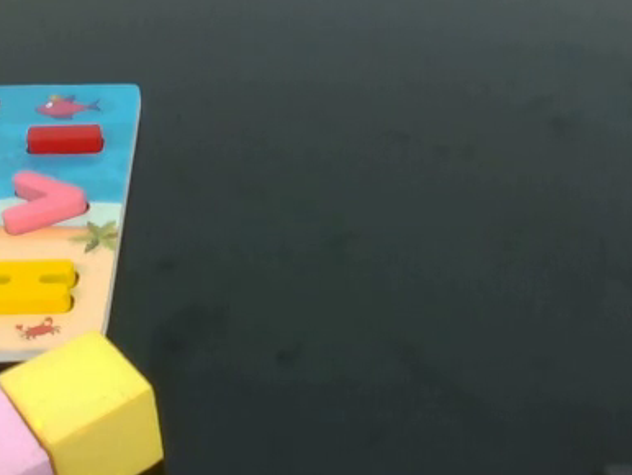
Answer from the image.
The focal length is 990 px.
Pixel (241, 405) lies at a distance from the yellow cube located at (82, 421) of about 63 mm.
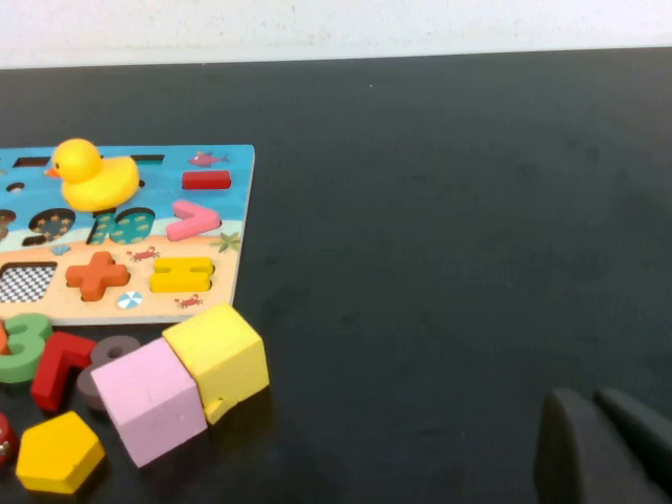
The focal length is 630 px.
The yellow cube located at (218, 356) lies at a distance from pixel (225, 111) of about 276 mm.
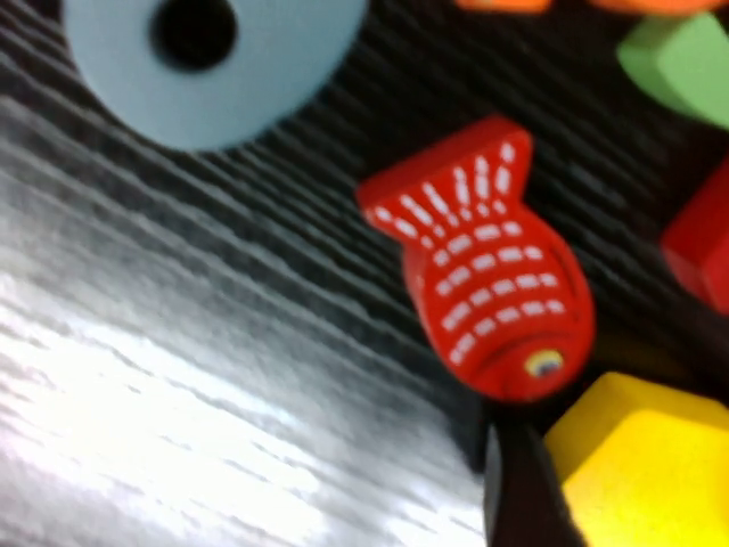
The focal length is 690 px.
Pixel (58, 17) lies at a distance from pixel (197, 120) of about 23 mm.
